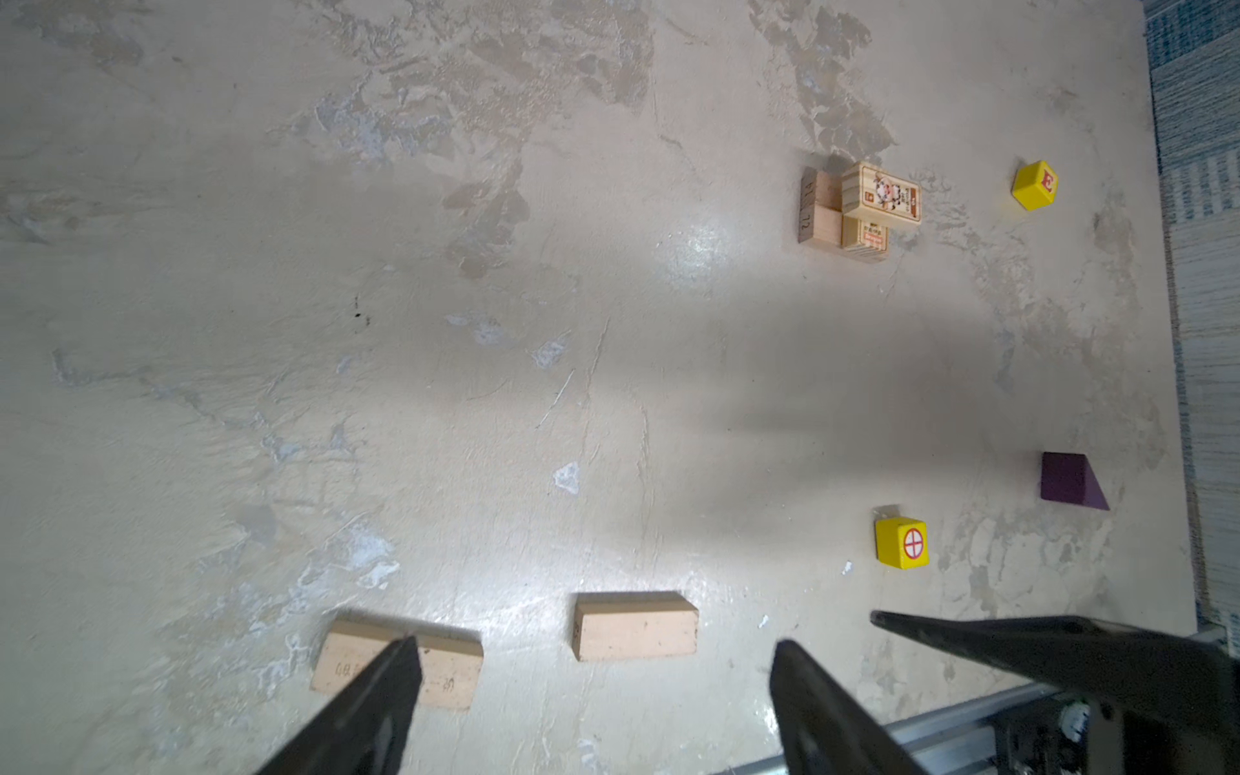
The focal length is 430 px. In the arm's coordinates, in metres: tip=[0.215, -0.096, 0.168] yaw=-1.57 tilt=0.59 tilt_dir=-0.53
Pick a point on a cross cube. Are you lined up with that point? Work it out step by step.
Cross cube: pixel (902, 543)
Going straight down, the gripper lands at: (499, 480)
Gap right in the image: about 0.287 m
Gap up in the image: about -0.057 m
Image right, in the arm's axes = (cos(yaw), sin(yaw)) = (cos(-1.57), sin(-1.57)) = (0.001, -1.000)
Image up, in the arm's axes = (-sin(yaw), cos(yaw)) = (1.000, 0.001)
Move = gap right * image right + gap up * image up = 0.287 * (0.001, -1.000) + (-0.057) * (1.000, 0.001) = (-0.057, -0.287) m
New position = tip + move = (0.215, -0.096) + (-0.057, -0.287) = (0.158, -0.383) m
Length of the move = sqrt((-0.057)^2 + (-0.287)^2) = 0.293 m
Lined up (within 0.02 m)? 0.293 >= 0.02, so no
